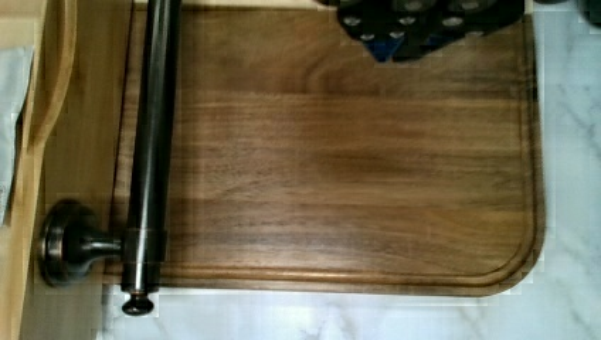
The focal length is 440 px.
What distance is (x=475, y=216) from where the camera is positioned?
12.83 inches

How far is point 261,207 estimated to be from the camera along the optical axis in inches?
12.90

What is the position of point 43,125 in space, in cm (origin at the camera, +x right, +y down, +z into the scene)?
(-14.5, -2.2, 24.2)

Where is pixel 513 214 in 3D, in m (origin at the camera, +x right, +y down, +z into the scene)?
(0.154, 0.037, 0.327)

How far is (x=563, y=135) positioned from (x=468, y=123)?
0.079 meters

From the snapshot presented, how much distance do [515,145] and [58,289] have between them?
0.326 meters

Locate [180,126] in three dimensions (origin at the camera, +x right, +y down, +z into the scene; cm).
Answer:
(-9.8, -3.0, 34.0)

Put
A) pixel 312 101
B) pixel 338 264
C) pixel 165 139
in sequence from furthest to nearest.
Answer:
pixel 312 101, pixel 338 264, pixel 165 139

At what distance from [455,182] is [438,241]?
47mm

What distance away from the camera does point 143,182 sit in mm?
259

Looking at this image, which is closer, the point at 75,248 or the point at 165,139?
the point at 75,248

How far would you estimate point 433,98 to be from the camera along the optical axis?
0.342 m

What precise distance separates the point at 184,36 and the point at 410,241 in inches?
9.39

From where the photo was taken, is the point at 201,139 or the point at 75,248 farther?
the point at 201,139

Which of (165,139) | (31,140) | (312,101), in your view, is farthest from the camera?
(312,101)

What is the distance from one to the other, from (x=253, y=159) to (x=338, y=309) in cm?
13.0

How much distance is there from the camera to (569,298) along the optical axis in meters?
0.326

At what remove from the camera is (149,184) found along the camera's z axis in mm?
259

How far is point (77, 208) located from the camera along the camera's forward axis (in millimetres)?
255

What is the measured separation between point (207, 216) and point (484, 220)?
206 millimetres

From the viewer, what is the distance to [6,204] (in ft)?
0.974

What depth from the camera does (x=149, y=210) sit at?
257 mm
